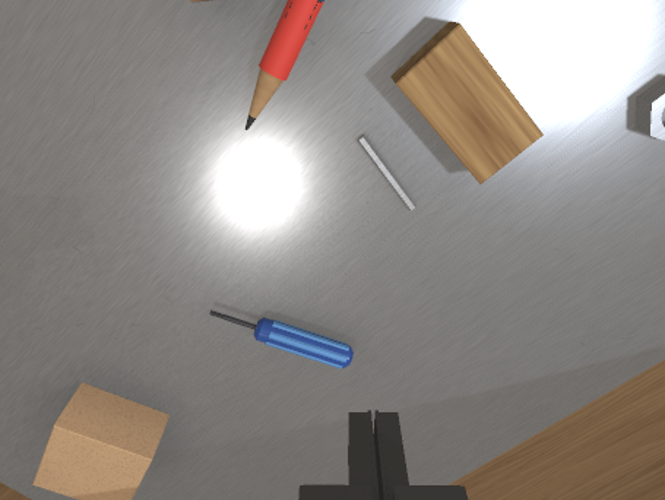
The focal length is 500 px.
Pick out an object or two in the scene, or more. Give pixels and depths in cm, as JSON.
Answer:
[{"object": "block", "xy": [466, 101], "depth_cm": 27.0}, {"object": "nut", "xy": [655, 103], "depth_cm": 28.0}, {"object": "marker", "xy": [288, 38], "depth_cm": 26.7}, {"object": "screwdriver", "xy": [297, 341], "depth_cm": 35.4}, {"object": "box", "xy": [101, 448], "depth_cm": 36.2}]

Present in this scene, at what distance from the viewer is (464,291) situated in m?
0.35

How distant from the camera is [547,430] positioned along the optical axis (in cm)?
146.4

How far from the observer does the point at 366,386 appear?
39.4 cm

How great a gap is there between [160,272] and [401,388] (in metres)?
0.20

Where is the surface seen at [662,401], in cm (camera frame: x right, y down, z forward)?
(92.2, 42.3, 141.2)

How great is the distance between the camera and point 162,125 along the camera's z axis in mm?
304

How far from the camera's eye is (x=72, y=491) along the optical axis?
1.257 feet

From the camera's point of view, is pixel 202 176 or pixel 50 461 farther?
pixel 50 461

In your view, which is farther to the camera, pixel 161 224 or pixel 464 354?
pixel 464 354

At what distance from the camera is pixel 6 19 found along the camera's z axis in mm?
279

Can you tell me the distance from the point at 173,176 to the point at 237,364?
0.15 m

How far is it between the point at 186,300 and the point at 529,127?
0.25 m

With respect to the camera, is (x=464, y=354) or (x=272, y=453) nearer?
(x=464, y=354)

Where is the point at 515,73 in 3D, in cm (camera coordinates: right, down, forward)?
(10.4, -10.0, 29.0)

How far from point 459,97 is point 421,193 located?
0.233 feet

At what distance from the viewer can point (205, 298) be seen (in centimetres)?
35.9

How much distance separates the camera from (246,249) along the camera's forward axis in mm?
341
